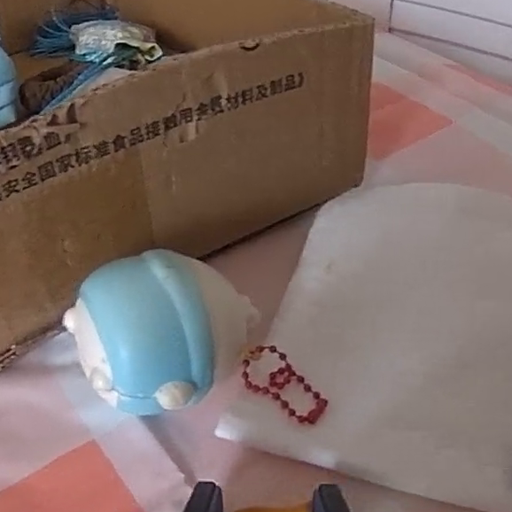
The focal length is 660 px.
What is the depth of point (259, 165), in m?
0.220
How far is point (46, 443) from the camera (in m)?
0.188
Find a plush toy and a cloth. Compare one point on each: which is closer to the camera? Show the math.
Plush toy: pixel (160, 325), depth ≈ 16.8 cm
Cloth: pixel (431, 305), depth ≈ 20.7 cm
Compare the depths: 16.8 < 20.7
Answer: plush toy
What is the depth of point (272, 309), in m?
0.223
